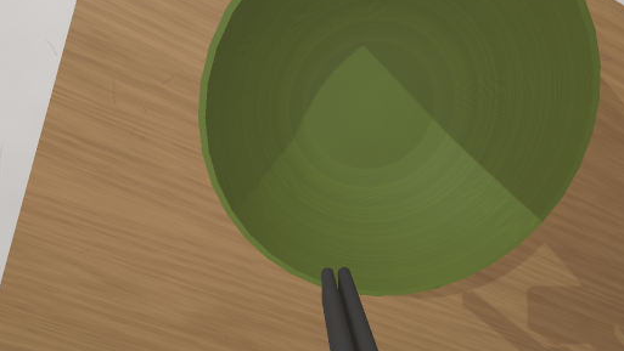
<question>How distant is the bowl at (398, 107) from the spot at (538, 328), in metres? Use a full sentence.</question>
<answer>The straight-line distance between the spot at (538, 328) and the bowl at (398, 107) is 0.201 metres.</answer>
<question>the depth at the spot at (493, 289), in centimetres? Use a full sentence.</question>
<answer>From the viewpoint of this photo, the spot at (493, 289) is 26.7 centimetres away.</answer>
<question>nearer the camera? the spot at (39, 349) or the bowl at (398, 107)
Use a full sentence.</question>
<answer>Out of the spot at (39, 349) and the bowl at (398, 107), closest to the camera is the bowl at (398, 107).</answer>
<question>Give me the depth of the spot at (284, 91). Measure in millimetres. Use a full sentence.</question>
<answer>Measured from the camera, the spot at (284, 91) is 200 millimetres away.</answer>
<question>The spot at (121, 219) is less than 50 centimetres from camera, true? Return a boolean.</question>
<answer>True</answer>
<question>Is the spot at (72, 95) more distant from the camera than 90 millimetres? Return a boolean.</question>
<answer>True</answer>
